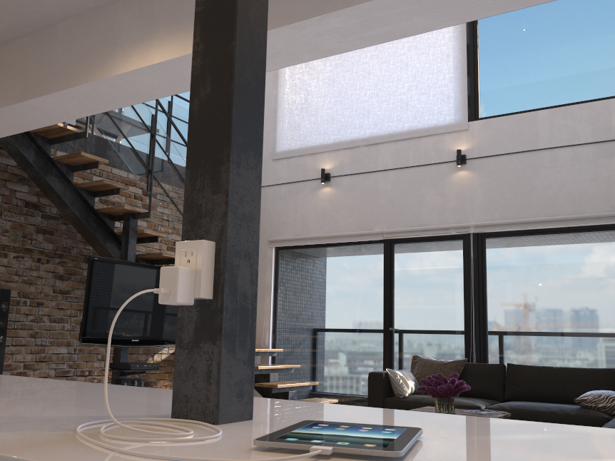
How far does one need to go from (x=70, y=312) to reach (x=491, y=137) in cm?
479

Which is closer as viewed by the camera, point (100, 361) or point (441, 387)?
point (441, 387)

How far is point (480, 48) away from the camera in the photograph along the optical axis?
7233 millimetres

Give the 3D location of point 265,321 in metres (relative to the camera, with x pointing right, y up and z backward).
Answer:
(-0.54, -1.16, -8.07)

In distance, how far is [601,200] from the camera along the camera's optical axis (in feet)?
20.5

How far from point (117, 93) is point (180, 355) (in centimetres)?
289

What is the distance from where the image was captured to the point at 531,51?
6.92 m

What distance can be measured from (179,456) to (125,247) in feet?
17.9

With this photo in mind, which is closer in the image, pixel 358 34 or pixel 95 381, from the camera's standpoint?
pixel 358 34

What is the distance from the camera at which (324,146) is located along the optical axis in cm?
803

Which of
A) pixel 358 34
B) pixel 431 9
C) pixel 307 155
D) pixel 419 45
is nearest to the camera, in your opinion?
pixel 431 9

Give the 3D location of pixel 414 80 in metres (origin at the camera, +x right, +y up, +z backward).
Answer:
(1.26, 1.77, -7.51)

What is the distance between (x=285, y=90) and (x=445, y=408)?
5321mm

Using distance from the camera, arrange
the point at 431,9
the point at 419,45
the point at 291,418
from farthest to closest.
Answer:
1. the point at 419,45
2. the point at 431,9
3. the point at 291,418

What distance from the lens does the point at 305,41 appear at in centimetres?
296

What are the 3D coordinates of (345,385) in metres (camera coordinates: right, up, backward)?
(0.45, -1.82, -7.42)

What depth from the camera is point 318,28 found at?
284 centimetres

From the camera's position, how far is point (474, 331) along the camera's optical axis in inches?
264

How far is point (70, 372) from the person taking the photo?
6.22 meters

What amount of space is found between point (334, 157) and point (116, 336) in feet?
11.9

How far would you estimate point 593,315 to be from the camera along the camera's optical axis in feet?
20.4

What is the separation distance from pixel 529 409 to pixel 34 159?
4695 mm
